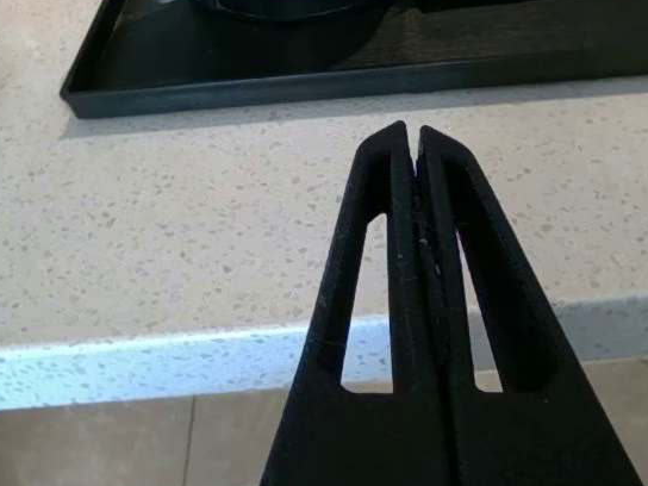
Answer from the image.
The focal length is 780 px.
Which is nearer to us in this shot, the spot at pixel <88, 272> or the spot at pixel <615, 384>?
The spot at pixel <88, 272> is closer to the camera.
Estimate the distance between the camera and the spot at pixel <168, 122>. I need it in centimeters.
About 38.4 centimeters from the camera.
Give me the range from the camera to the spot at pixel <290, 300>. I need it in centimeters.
I'd estimate 29.7 centimeters.
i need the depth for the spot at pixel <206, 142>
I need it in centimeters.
The spot at pixel <206, 142> sits about 36.8 centimeters away.
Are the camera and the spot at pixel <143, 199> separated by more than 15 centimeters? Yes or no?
Yes.
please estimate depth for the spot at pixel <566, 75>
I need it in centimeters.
Maybe 36.5 centimeters.
